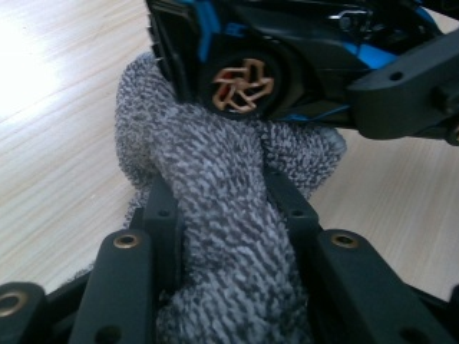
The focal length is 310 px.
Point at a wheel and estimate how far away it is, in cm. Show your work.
Location: (240, 83)
Endpoints: (200, 85), (280, 85)
Apparent span = 280 - 200 = 80 px
Physical span: about 2.2 cm
Depth = focal length * physical span / apparent span = 310 * 2.2 / 80 = 8.5 cm
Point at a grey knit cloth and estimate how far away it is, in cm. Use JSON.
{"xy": [237, 303], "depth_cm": 6.0}
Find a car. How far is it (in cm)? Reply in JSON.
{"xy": [263, 59], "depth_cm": 7.8}
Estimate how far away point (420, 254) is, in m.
0.172
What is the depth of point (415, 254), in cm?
17.1
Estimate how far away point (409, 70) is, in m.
0.079
